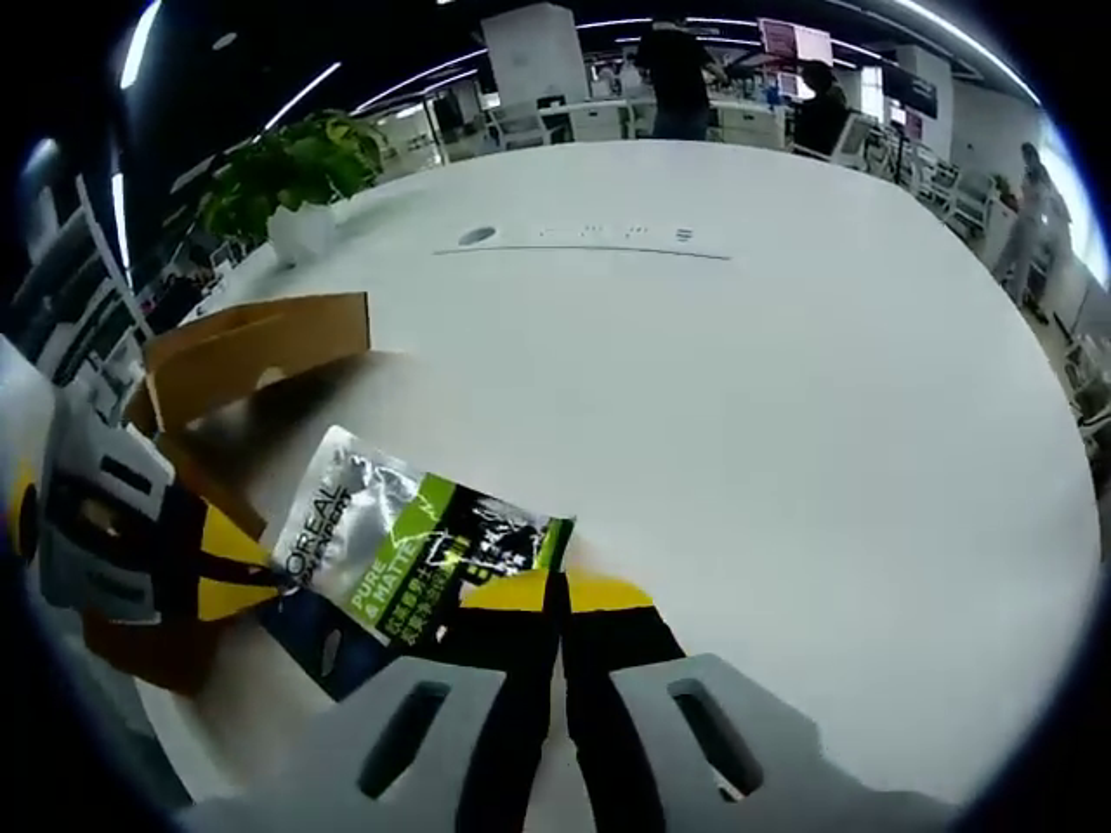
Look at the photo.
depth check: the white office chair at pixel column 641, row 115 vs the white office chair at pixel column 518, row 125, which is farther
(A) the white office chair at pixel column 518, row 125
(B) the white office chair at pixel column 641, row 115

(A) the white office chair at pixel column 518, row 125

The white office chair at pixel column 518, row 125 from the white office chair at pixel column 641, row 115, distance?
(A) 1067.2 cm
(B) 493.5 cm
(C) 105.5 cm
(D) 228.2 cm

(C) 105.5 cm

